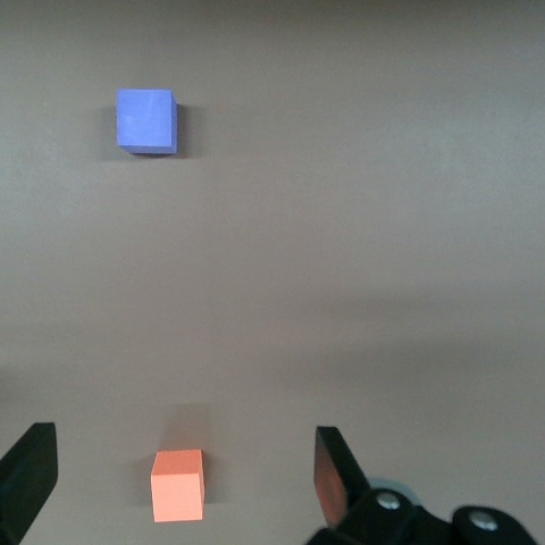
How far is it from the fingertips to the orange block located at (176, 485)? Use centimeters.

42.9

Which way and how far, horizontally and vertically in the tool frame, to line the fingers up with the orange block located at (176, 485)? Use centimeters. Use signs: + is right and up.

(-3.8, -24.4)

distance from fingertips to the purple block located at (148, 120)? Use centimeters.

39.0

